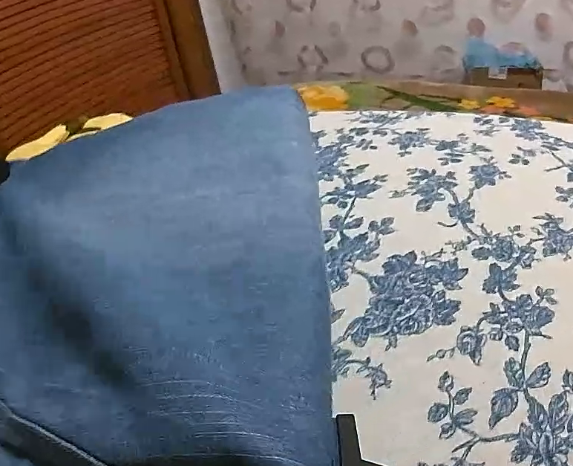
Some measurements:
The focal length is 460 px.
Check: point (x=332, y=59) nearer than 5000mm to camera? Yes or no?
yes
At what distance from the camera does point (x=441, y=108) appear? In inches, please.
It's 51.8in away.
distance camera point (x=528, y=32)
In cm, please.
I'd estimate 177.1cm.
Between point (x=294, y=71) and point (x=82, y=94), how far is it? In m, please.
About 1.419m, straight-line.
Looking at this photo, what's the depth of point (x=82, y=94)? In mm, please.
Looks like 1135mm.
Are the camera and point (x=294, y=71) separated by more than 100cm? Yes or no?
yes
